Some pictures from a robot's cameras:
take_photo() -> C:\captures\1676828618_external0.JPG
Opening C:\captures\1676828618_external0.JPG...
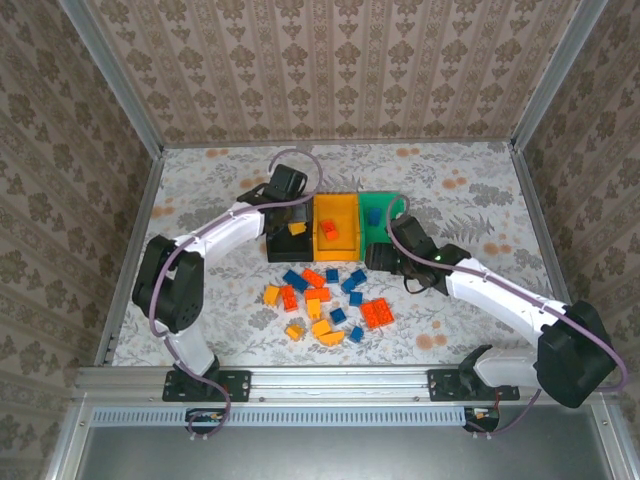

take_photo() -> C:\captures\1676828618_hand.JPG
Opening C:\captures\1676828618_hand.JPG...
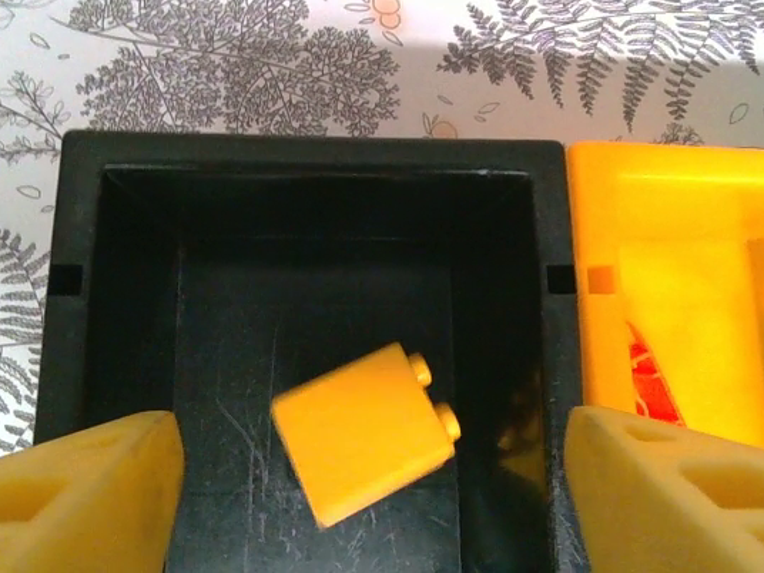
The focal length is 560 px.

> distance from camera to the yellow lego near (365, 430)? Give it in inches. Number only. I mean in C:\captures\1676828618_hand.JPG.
6.3
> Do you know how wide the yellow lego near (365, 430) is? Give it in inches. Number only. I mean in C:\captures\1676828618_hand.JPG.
1.7
